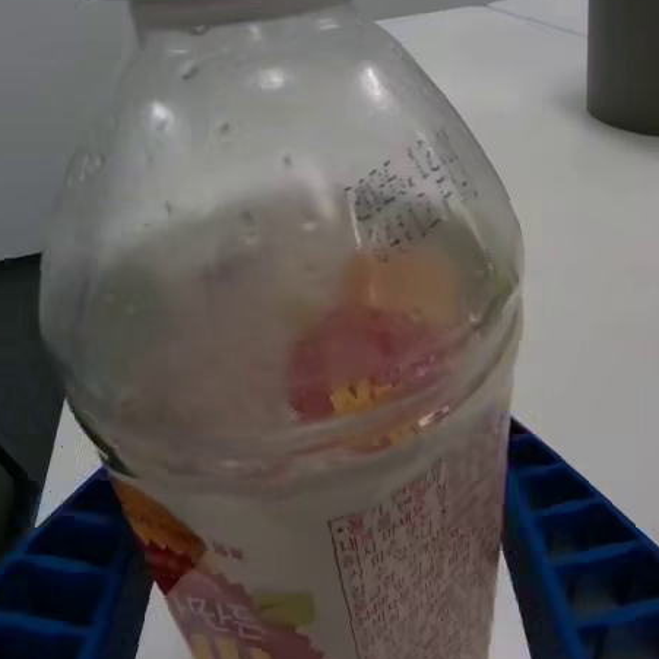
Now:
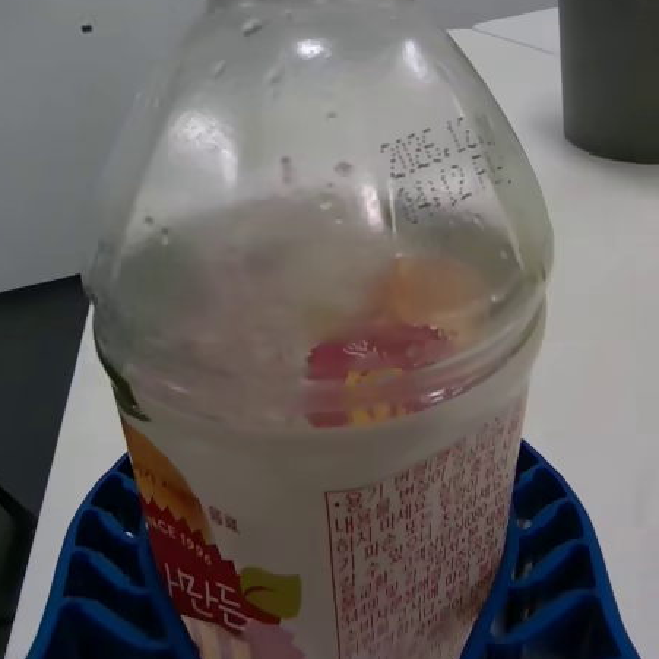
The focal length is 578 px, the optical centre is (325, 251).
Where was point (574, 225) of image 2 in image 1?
[601, 198]
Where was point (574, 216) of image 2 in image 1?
[601, 190]
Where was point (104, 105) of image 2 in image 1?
[108, 76]
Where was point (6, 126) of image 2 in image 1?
[8, 93]
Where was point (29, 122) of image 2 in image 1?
[32, 90]
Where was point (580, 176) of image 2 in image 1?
[605, 151]
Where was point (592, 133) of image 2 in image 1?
[618, 108]
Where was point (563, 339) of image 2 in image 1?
[594, 309]
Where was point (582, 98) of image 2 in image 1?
[610, 71]
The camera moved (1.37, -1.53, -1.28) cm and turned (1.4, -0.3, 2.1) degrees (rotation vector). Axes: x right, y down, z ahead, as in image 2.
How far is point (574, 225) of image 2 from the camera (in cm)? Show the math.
In image 1: (601, 198)
Lens distortion: small
With the camera's turn undone = (601, 198) rotated by (-1.4, 0.3, -2.1) degrees = (602, 202)
Shift in x = 602 - 574 = 28 px
Pixels from centre = 602 - 325 = 277 px
Depth = (focal length * move right - pixels from centre * move ahead) / shift = (578 * 1.37 - 277 * (-1.28)) / 28 = (791.86 - (-354.56)) / 28 = 1146.42 / 28 = 40.9 cm
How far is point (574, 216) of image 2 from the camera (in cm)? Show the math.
In image 1: (601, 190)
Lens distortion: small
With the camera's turn undone = (601, 190) rotated by (-1.4, 0.3, -2.1) degrees = (602, 194)
Shift in x = 602 - 574 = 28 px
Pixels from centre = 602 - 325 = 277 px
Depth = (focal length * move right - pixels from centre * move ahead) / shift = (578 * 1.37 - 277 * (-1.28)) / 28 = (791.86 - (-354.56)) / 28 = 1146.42 / 28 = 40.9 cm
